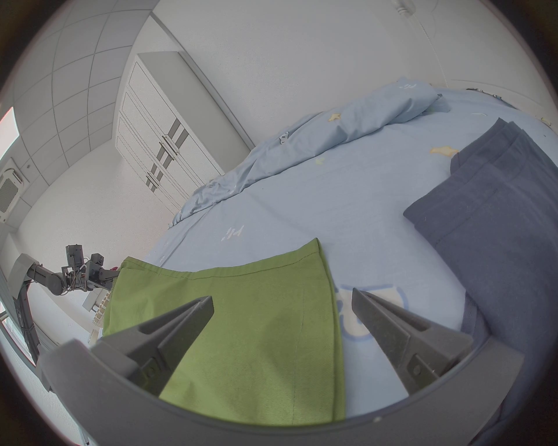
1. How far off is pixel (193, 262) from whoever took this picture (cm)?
26.8
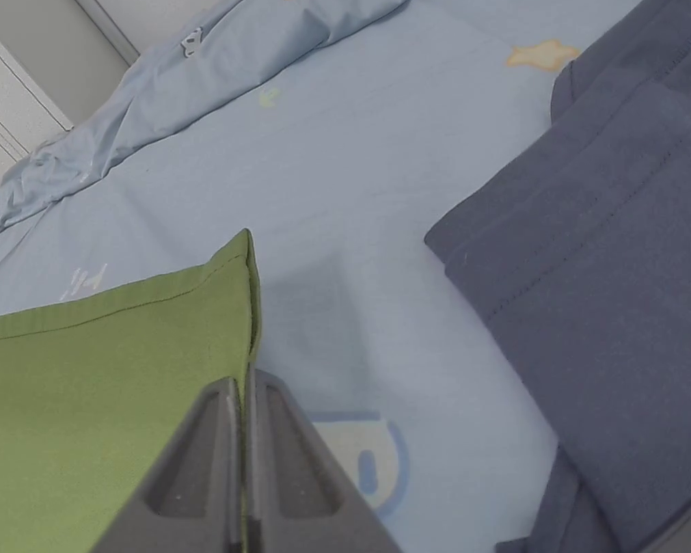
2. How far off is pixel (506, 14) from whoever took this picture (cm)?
19.8
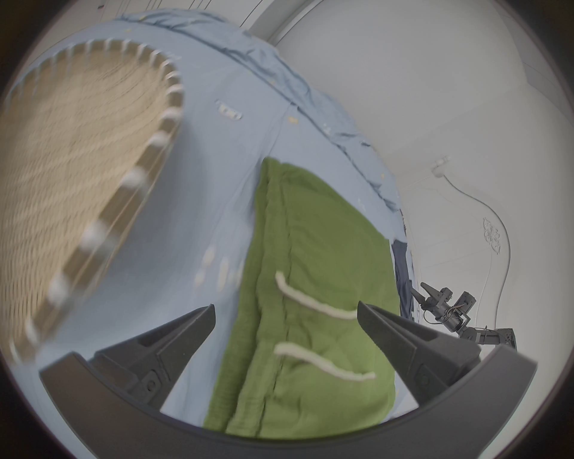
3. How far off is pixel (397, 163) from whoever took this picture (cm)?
128.4
